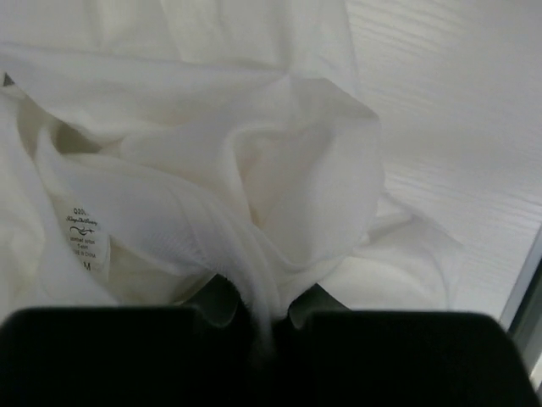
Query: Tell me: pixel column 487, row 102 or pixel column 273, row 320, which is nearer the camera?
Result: pixel column 273, row 320
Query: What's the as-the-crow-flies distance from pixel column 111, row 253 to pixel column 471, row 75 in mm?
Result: 205
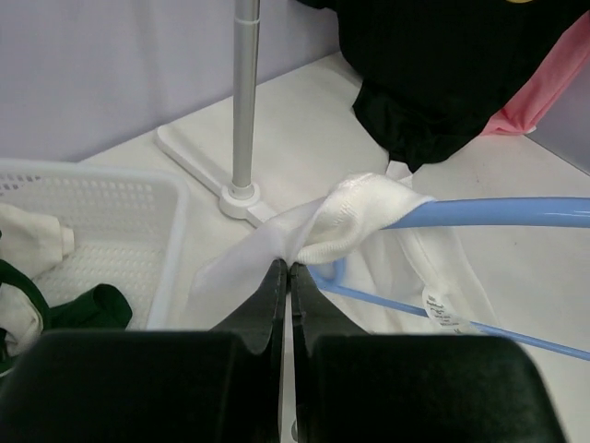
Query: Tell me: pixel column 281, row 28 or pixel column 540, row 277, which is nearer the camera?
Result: pixel column 540, row 277
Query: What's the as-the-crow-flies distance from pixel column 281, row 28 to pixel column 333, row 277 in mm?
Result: 589
